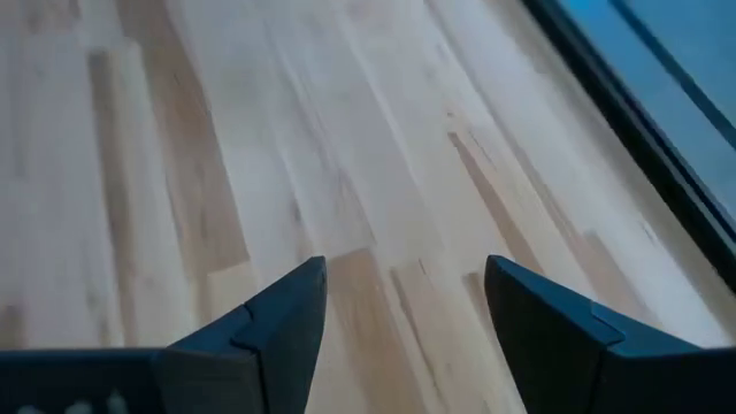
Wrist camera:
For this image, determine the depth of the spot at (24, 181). The depth of the spot at (24, 181) is 10.7 in.
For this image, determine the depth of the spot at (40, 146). The depth of the spot at (40, 146) is 11.2 in.
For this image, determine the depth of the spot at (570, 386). The depth of the spot at (570, 386) is 2.6 in.
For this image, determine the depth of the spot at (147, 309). The depth of the spot at (147, 309) is 9.6 in.
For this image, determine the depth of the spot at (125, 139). The depth of the spot at (125, 139) is 11.5 in.
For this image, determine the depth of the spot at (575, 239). The depth of the spot at (575, 239) is 11.2 in.
